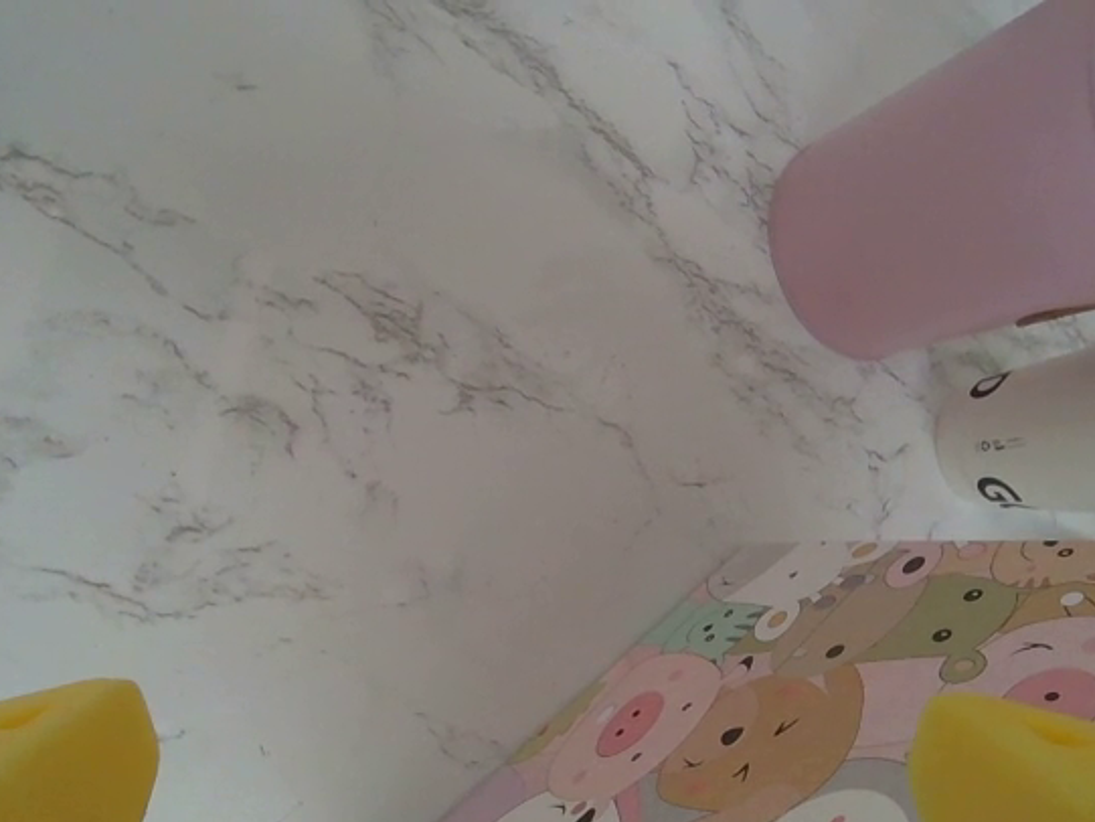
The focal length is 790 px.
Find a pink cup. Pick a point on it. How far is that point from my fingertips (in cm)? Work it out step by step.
Where the fingertips would meet: at (533, 731), depth ≈ 9.5 cm
Pink cup: at (1002, 193), depth ≈ 26.3 cm
Ahead = object depth - fingertip depth = 26.3 - 9.5 = 16.8 cm
Right of the fingertips ≈ 16.0 cm
Down from the fingertips ≈ -12.7 cm
Straight-line distance = √(ahead² + right² + down²) = √(16.8² + 16.0² + (-12.7)²) = 26.4 cm
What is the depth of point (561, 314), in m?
0.304
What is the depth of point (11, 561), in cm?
22.2
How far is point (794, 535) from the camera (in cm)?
34.7
